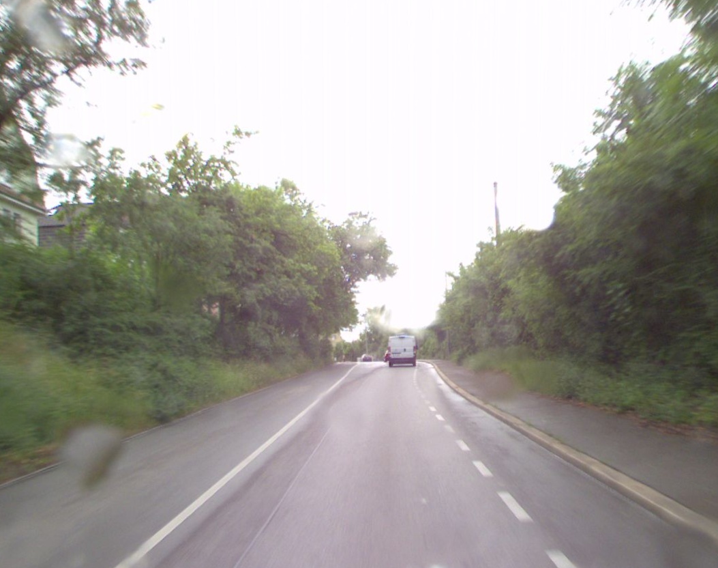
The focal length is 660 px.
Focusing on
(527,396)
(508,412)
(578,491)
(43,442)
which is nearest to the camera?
(578,491)

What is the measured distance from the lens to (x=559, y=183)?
12616mm

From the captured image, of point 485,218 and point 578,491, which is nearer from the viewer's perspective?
point 578,491

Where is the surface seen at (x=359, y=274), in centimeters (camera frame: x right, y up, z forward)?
(15, 79, 6222)

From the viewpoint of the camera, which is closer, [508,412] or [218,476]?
[218,476]

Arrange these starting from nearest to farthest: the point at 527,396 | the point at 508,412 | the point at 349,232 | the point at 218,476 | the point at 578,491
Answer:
1. the point at 578,491
2. the point at 218,476
3. the point at 508,412
4. the point at 527,396
5. the point at 349,232

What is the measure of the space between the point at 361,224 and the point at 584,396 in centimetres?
5576

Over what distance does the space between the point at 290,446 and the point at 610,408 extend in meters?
6.07

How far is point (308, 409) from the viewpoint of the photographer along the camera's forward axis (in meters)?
16.2

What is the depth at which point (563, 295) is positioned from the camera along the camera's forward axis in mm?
15593

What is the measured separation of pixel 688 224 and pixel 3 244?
36.8ft

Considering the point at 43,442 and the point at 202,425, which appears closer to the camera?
the point at 43,442

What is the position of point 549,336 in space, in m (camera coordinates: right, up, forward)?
(5.69, -1.57, 19.39)

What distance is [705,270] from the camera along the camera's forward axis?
9617 millimetres

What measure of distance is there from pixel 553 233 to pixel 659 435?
6949 mm

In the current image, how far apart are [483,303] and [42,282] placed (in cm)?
1947

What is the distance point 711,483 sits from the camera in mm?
6057

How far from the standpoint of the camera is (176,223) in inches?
868

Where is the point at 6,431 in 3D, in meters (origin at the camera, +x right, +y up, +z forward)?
(-5.35, -2.23, 10.10)

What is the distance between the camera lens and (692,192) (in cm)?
906

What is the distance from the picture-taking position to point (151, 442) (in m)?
12.6

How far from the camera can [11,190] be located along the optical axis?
1245cm

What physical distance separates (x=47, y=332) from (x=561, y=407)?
1285 centimetres
